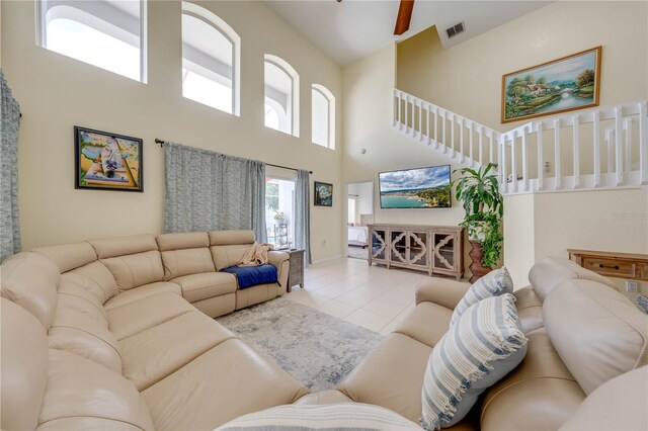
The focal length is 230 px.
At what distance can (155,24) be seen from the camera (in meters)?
2.88

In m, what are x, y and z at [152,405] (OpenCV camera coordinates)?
(-0.71, 0.79, 0.93)

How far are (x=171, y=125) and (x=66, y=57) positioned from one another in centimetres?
102

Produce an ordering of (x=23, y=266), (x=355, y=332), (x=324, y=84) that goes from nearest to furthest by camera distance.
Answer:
(x=23, y=266), (x=355, y=332), (x=324, y=84)

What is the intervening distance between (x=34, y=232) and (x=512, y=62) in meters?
7.32

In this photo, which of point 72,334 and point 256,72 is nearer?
point 72,334

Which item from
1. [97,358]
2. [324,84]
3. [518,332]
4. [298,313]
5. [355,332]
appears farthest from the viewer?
[324,84]

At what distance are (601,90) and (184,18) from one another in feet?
21.7

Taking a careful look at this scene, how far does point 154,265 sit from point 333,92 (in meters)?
5.23

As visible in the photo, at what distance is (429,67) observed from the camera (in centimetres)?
520

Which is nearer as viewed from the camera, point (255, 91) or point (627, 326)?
point (627, 326)

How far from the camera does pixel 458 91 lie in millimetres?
4816

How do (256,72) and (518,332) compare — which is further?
(256,72)

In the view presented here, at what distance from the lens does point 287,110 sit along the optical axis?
5230 mm

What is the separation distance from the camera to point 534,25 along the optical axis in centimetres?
402

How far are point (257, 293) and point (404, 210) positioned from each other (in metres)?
3.48

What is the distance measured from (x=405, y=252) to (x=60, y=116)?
512 centimetres

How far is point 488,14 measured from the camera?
4090 mm

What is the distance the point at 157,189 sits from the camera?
9.67 ft

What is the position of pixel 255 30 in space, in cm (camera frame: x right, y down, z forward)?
(-120, -323, 394)

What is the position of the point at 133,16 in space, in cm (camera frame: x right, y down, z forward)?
(-264, -276, 312)

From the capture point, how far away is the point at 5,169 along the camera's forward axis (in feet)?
5.76

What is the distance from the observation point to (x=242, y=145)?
378cm
